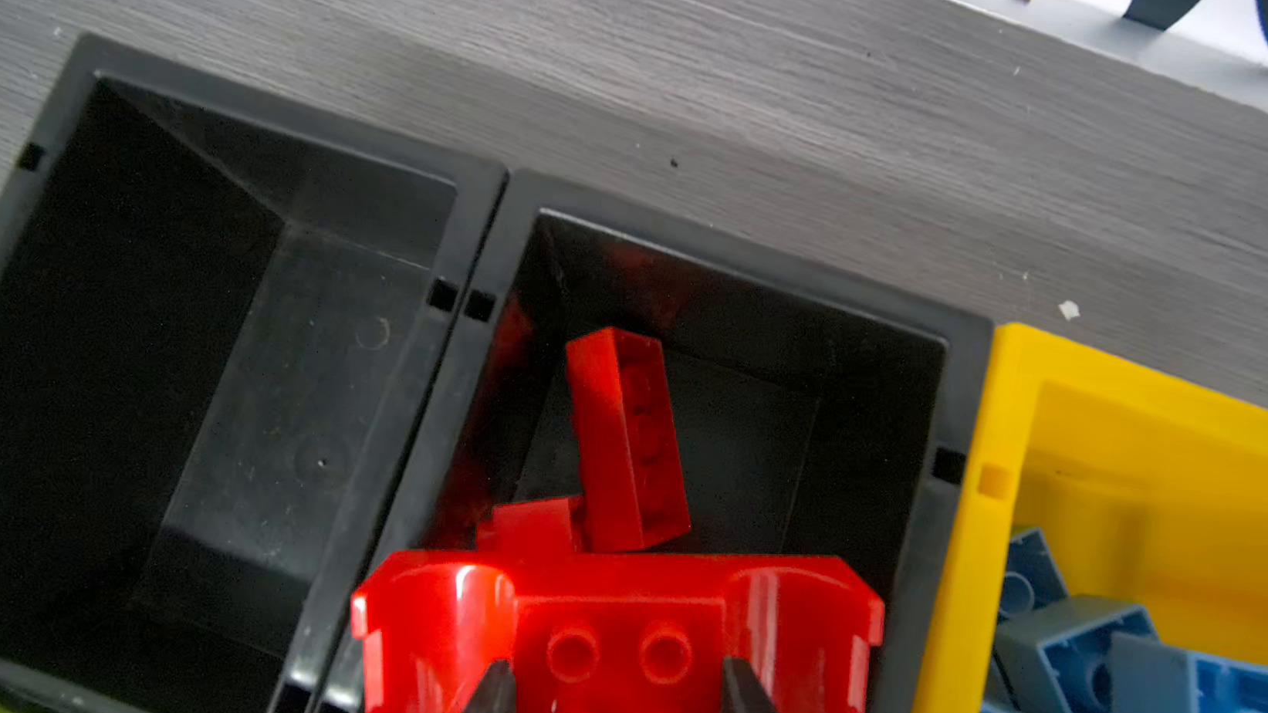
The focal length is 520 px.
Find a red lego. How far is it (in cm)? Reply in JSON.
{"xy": [617, 370], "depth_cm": 16.0}
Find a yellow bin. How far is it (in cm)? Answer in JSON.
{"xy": [1230, 515], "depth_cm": 15.0}
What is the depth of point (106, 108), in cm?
13.8
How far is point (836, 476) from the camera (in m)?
0.158
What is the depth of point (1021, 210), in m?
0.214
